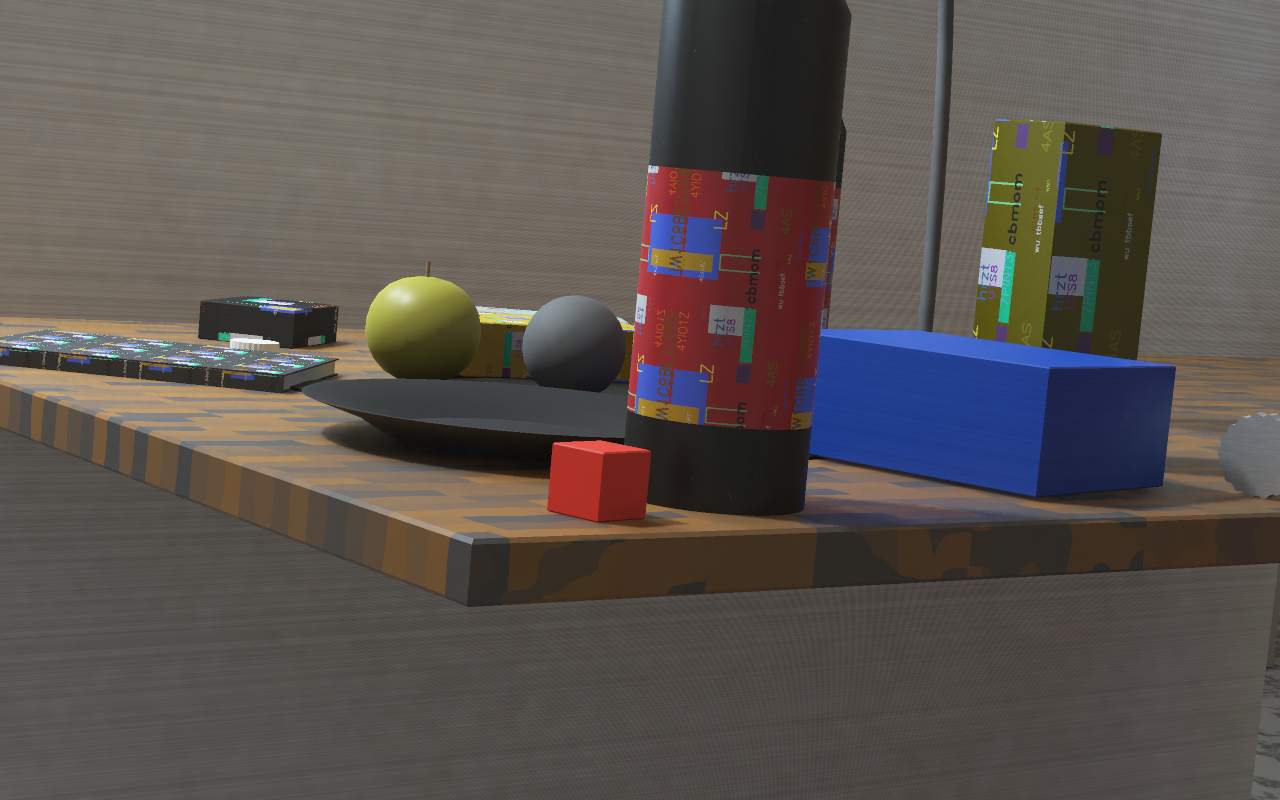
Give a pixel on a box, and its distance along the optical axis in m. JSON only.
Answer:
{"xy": [268, 321], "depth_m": 1.666}

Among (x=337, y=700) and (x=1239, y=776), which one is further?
(x=1239, y=776)

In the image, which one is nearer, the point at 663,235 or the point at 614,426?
the point at 663,235

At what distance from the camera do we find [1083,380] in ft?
3.94

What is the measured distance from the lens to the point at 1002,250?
138.1 cm

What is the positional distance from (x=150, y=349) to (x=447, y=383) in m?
0.24

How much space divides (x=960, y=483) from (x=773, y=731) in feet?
3.51

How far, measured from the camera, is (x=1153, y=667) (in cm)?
258.2

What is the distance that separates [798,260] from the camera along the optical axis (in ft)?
3.41

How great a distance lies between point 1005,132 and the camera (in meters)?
1.38

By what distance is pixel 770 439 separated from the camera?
1.04 meters

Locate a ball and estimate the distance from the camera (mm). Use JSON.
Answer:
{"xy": [574, 345], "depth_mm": 1431}

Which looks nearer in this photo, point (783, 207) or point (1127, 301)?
point (783, 207)

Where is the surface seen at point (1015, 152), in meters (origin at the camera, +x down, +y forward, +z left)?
(-0.149, 1.373, -0.226)

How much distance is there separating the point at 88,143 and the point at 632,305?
0.54m

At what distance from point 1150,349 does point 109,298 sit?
4.012 feet

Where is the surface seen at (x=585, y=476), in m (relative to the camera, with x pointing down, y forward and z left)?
(0.033, 0.987, 0.024)

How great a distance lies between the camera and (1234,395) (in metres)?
2.02

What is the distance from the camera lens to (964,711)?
2405 mm
